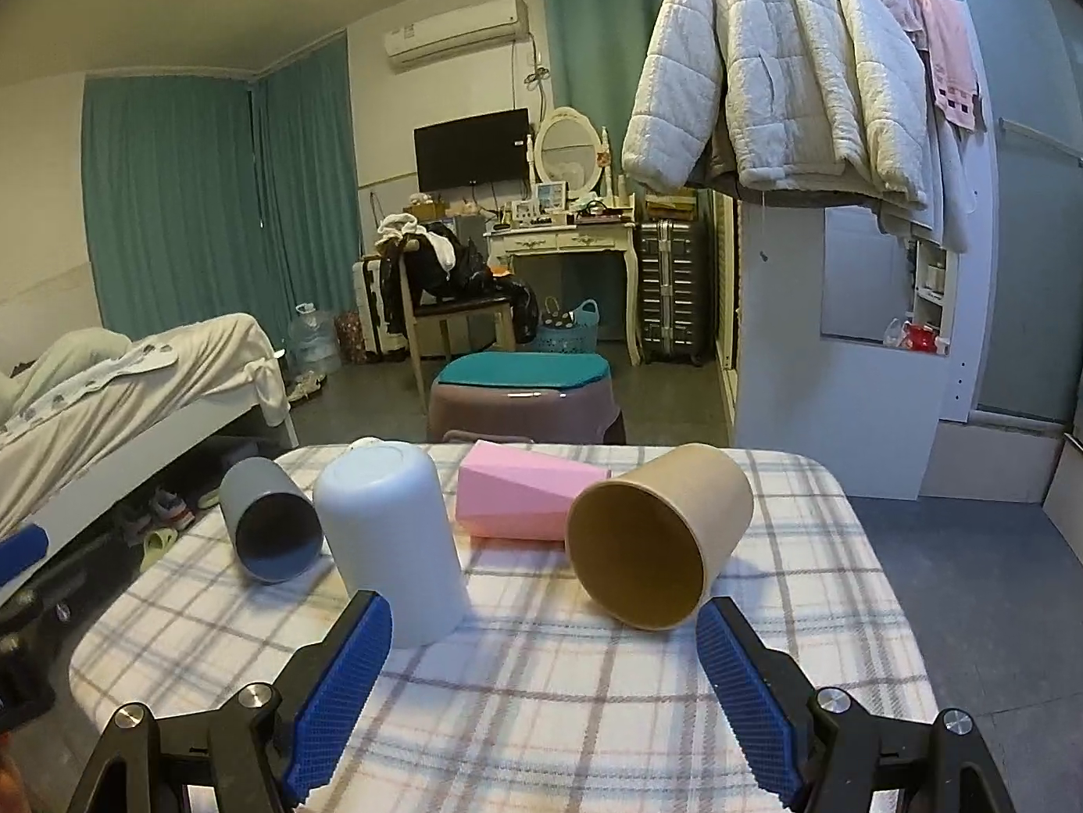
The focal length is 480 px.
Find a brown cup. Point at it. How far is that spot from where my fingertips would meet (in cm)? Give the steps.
Where the fingertips would meet: pixel (549, 603), depth ≈ 12.9 cm
Brown cup: pixel (652, 537), depth ≈ 30.1 cm
Forward = object depth − fingertip depth = 30.1 − 12.9 = 17.2 cm
Right of the fingertips ≈ 6.7 cm
Down from the fingertips ≈ 0.6 cm
Distance = √(forward² + right² + down²) = √(17.2² + 6.7² + 0.6²) = 18.5 cm
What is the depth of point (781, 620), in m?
0.24
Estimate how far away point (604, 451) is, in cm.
44.1
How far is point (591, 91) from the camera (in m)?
2.03
